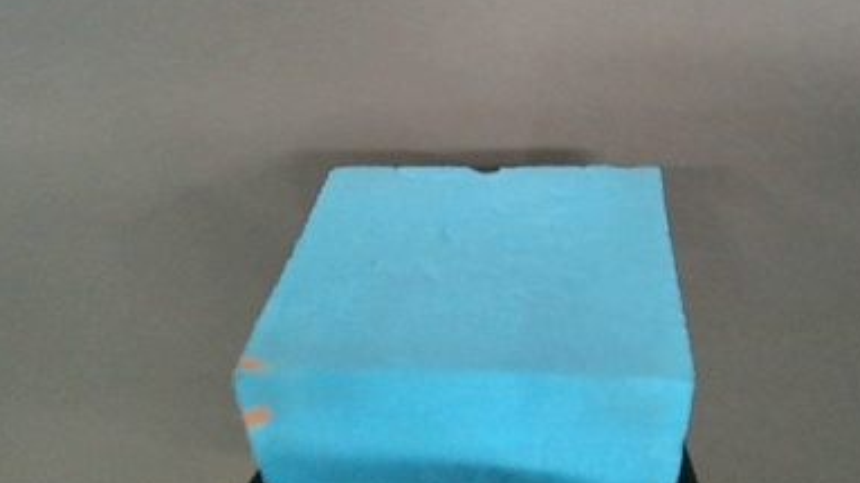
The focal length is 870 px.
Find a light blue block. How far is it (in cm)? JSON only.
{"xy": [465, 383], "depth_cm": 11.5}
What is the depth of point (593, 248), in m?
0.140
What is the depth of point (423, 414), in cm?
11.8
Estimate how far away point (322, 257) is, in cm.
13.7
